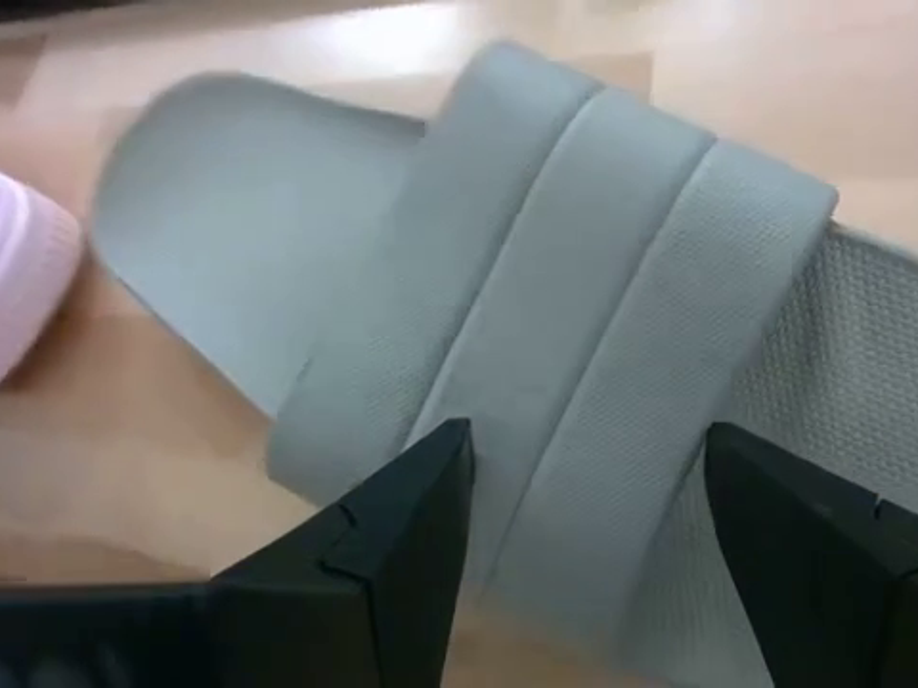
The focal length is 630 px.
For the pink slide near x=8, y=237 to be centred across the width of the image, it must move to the right.
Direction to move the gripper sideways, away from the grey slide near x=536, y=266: right.
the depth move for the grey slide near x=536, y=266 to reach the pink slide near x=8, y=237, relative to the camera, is farther
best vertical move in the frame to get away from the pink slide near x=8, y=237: down
